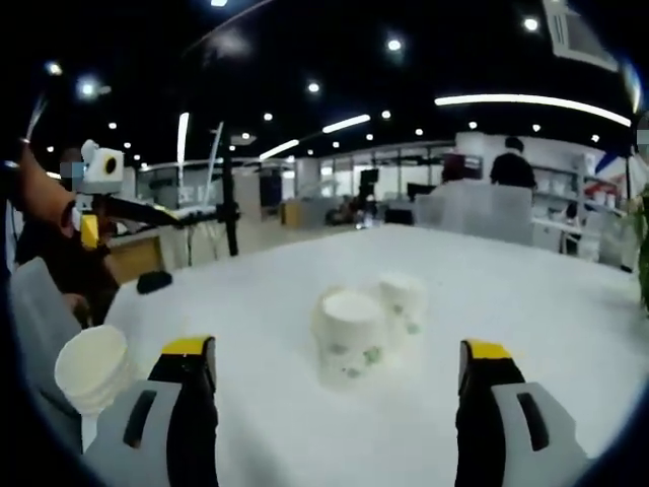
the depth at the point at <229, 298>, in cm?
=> 34.1 cm
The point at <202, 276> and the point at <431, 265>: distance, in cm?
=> 55.8 cm
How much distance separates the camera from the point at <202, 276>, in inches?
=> 17.3 in
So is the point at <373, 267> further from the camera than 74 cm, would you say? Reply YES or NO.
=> NO
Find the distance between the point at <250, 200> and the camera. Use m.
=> 5.614 m
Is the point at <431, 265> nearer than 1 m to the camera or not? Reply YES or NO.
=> YES
